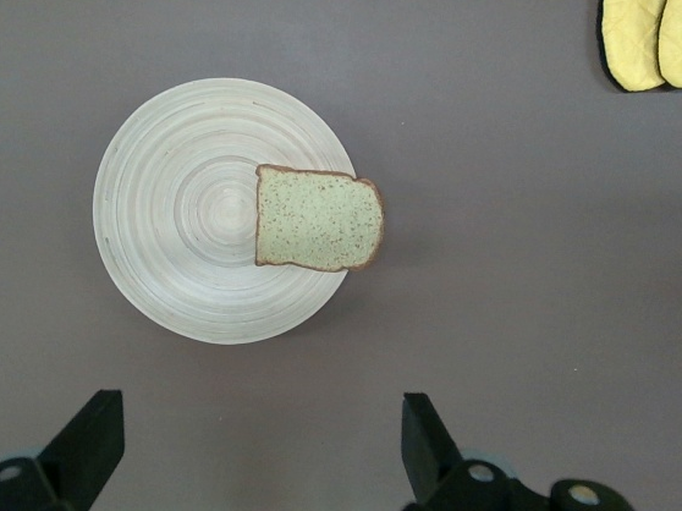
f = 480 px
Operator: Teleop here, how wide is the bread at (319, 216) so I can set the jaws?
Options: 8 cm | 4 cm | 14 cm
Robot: 14 cm
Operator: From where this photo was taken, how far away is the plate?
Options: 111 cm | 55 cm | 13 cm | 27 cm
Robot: 55 cm
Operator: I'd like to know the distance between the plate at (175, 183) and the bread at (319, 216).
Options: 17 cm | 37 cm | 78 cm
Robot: 17 cm
